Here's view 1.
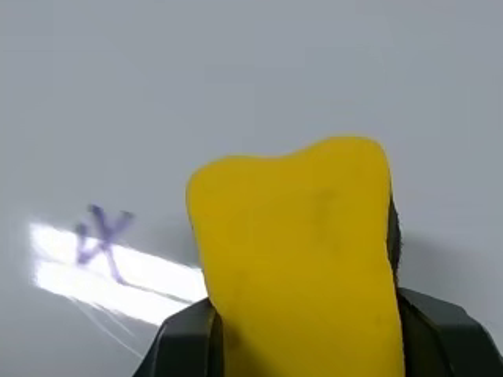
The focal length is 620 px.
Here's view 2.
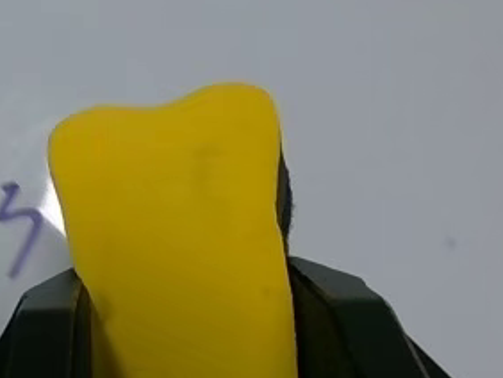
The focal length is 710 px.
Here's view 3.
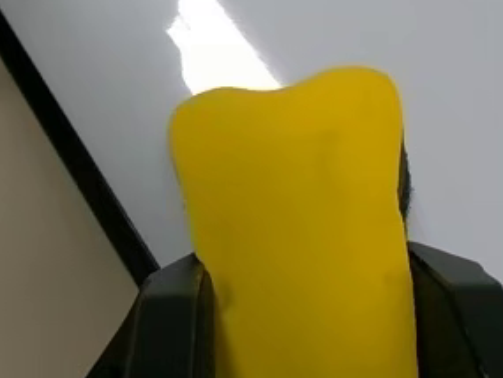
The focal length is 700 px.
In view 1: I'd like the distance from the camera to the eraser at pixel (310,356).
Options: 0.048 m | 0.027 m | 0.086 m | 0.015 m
0.086 m

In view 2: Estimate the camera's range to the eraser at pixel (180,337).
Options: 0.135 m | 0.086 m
0.086 m

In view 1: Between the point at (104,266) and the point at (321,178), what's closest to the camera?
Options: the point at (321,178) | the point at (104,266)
the point at (321,178)

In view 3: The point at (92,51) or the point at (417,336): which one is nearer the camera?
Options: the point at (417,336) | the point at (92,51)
the point at (417,336)

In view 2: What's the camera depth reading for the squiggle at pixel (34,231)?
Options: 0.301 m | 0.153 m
0.153 m

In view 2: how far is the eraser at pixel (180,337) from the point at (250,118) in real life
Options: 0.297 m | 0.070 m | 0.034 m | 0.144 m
0.034 m

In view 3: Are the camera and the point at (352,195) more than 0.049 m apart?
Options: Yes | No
Yes

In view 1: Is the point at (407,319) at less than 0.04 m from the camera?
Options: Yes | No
No

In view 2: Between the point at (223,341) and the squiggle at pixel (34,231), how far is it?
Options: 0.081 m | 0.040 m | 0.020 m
0.081 m

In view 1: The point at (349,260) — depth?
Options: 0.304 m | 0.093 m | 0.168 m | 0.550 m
0.093 m

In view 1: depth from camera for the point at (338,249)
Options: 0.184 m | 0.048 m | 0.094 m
0.094 m

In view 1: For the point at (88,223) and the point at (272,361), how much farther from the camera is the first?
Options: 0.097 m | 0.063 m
0.063 m

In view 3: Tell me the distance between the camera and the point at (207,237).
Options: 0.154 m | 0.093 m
0.093 m

